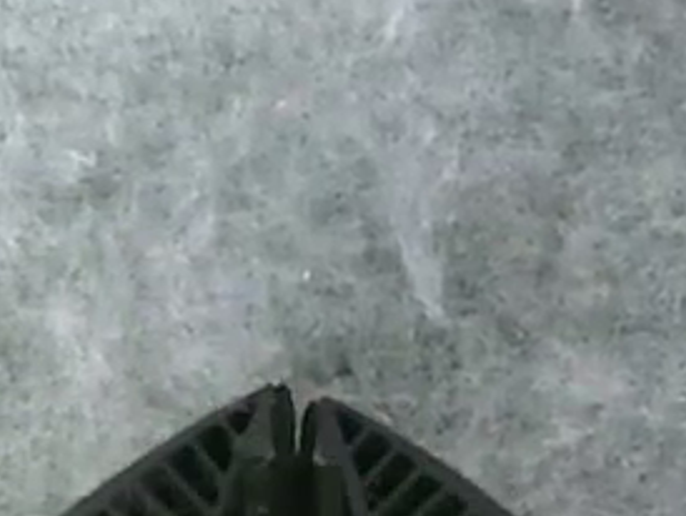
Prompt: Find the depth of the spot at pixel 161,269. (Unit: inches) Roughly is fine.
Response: 6 inches

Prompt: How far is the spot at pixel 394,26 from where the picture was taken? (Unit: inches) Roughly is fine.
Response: 6 inches

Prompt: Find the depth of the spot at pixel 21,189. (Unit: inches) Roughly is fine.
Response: 6 inches

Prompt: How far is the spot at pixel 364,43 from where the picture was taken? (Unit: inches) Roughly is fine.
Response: 6 inches

